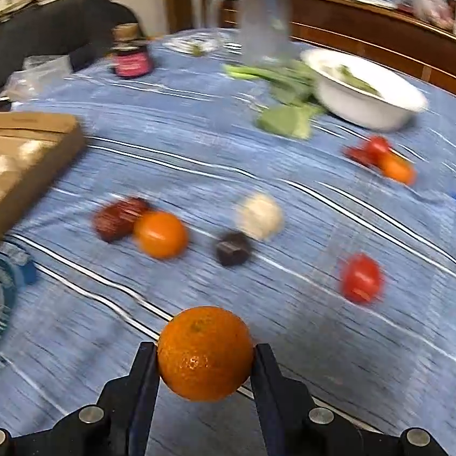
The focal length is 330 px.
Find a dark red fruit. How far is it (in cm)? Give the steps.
Position in the image: (118, 218)
Edge pixels: (95, 232), (148, 203)
Apparent span = √((148 − 95)² + (232 − 203)²) = 60 px
True span ≈ 4.4 cm
Depth = focal length × true span / apparent span = 330 × 4.4 / 60 = 24.2 cm
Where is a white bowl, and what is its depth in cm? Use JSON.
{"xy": [369, 102], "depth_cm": 27.7}
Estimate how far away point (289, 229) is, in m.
0.238
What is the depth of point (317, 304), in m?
0.200
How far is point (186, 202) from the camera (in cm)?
26.1
